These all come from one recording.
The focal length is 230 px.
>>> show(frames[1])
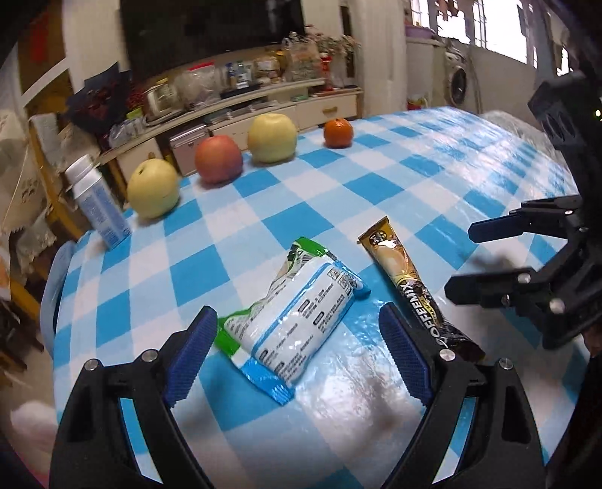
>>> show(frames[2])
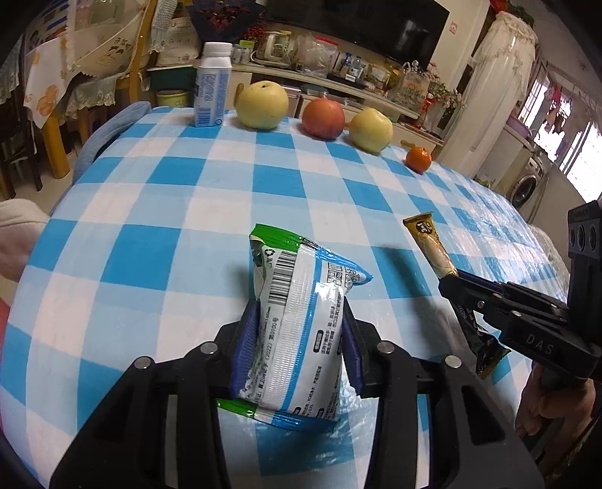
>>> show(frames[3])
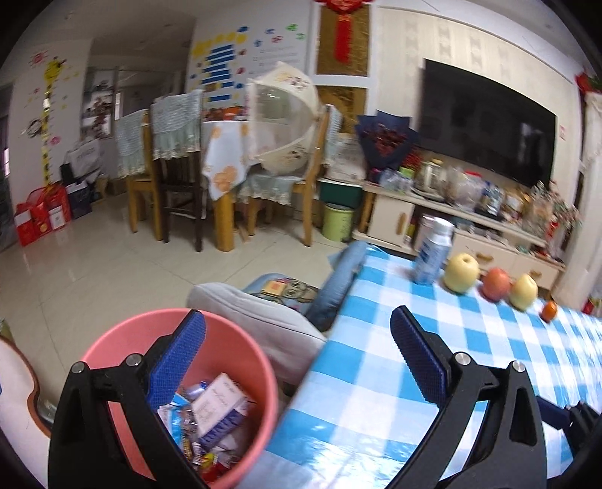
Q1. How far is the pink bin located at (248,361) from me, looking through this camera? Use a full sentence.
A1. Along the camera's viewing axis, the pink bin located at (248,361) is 21.3 cm out.

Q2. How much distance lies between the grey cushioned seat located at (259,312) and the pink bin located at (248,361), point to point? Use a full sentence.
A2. The 3D distance between the grey cushioned seat located at (259,312) and the pink bin located at (248,361) comes to 10.4 cm.

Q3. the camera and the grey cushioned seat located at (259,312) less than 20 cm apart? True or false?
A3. False

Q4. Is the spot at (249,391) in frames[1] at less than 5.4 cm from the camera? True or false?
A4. False

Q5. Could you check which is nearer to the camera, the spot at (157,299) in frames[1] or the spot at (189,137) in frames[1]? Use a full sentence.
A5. In the depth comparison of the spot at (157,299) in frames[1] and the spot at (189,137) in frames[1], the closer one is the spot at (157,299) in frames[1].

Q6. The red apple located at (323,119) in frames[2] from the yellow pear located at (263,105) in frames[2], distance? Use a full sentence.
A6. The distance of the red apple located at (323,119) in frames[2] from the yellow pear located at (263,105) in frames[2] is about 9.8 cm.

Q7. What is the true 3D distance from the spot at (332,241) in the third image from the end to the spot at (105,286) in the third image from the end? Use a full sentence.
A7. In the real scene, the spot at (332,241) in the third image from the end and the spot at (105,286) in the third image from the end are separated by 27.0 cm, point to point.

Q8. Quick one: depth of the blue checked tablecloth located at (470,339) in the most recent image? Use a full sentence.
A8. The depth of the blue checked tablecloth located at (470,339) in the most recent image is 28.0 cm.

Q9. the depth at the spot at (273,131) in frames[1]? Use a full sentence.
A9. The distance between the lens and the spot at (273,131) in frames[1] is 30.2 cm.

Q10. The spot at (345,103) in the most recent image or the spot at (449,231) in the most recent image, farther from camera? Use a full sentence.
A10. Between the spot at (345,103) in the most recent image and the spot at (449,231) in the most recent image, the more distant from the lens is the spot at (345,103) in the most recent image.

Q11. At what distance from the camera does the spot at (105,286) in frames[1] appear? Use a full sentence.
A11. In camera coordinates, the spot at (105,286) in frames[1] has a depth of 20.5 cm.

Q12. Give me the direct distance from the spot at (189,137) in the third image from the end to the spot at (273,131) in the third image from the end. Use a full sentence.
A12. The distance from the spot at (189,137) in the third image from the end to the spot at (273,131) in the third image from the end is 99.8 cm.

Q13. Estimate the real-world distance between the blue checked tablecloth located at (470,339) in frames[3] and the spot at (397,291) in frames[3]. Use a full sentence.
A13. The distance of the blue checked tablecloth located at (470,339) in frames[3] from the spot at (397,291) in frames[3] is about 17.1 cm.

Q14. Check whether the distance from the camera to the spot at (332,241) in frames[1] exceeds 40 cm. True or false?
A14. False

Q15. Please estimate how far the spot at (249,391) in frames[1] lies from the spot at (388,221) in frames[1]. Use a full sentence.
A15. The spot at (249,391) in frames[1] and the spot at (388,221) in frames[1] sit about 17.6 cm from each other.

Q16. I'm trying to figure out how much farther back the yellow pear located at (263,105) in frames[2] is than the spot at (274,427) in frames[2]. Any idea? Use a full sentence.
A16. The yellow pear located at (263,105) in frames[2] is farther from the camera than the spot at (274,427) in frames[2] by 19.3 cm.

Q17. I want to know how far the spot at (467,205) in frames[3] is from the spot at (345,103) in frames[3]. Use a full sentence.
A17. A string stretched from the spot at (467,205) in frames[3] to the spot at (345,103) in frames[3] would measure 111.9 cm.

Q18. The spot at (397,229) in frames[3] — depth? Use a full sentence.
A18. The spot at (397,229) in frames[3] sits 137.1 cm from the camera.

